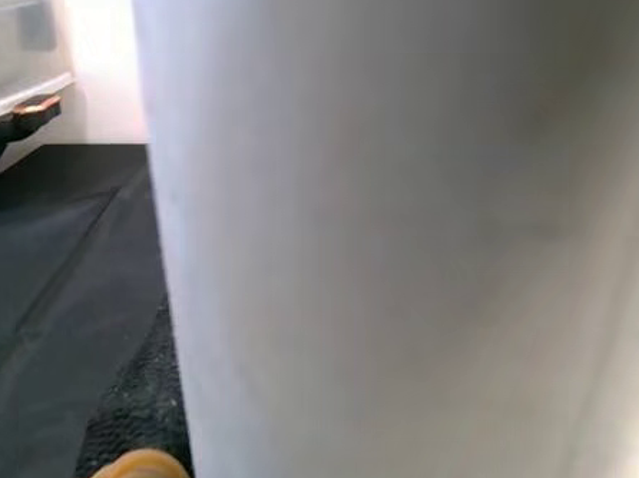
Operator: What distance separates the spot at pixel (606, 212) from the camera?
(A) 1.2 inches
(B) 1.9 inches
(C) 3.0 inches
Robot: (B)
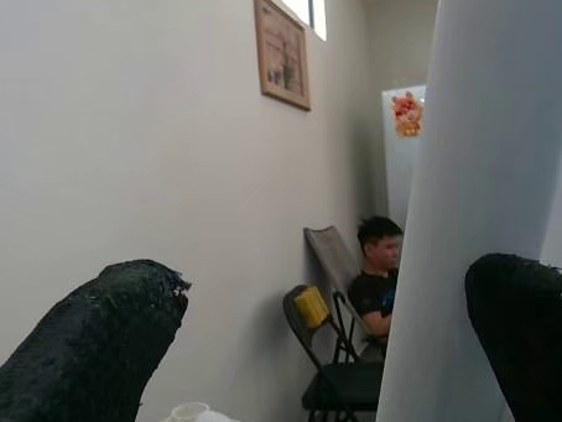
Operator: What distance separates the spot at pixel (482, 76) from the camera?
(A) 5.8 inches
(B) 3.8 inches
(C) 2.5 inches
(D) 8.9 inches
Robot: (B)
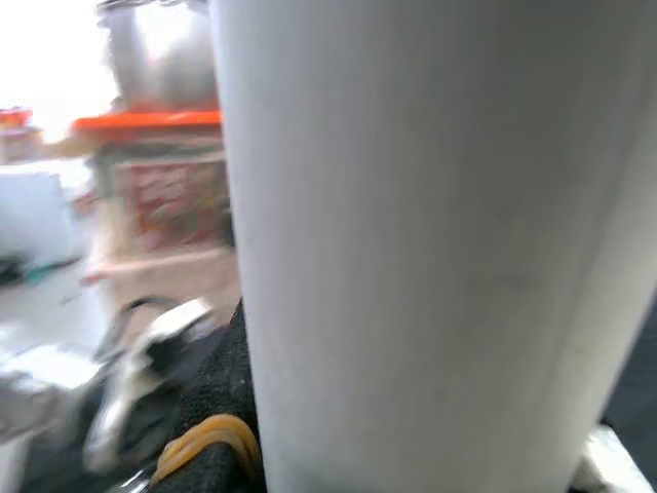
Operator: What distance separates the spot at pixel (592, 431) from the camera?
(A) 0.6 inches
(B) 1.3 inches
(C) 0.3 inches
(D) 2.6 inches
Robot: (D)
